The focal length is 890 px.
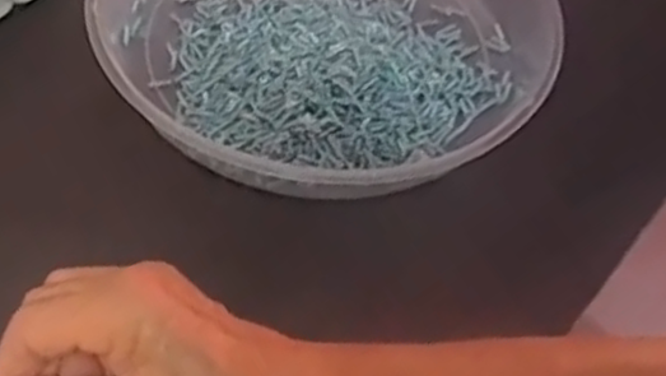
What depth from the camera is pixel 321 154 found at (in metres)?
0.42

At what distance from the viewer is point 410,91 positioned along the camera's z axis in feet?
1.49

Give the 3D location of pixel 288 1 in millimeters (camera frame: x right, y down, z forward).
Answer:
(-26, -102, 489)

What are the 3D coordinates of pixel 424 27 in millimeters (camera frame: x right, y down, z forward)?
(49, -88, 500)

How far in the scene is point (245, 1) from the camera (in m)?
0.49

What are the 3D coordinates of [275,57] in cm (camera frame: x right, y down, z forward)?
(-2.9, -6.4, 43.9)

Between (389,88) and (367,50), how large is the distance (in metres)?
0.02

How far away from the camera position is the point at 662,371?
0.33 metres

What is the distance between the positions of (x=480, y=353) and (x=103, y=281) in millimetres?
141

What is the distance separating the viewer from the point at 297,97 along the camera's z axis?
42.3 centimetres

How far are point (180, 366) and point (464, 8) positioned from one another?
11.74 inches

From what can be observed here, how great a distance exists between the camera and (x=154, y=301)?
0.976 feet

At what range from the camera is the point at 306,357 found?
31.4cm

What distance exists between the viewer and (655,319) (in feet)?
4.95

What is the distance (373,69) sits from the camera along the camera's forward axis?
0.43 metres
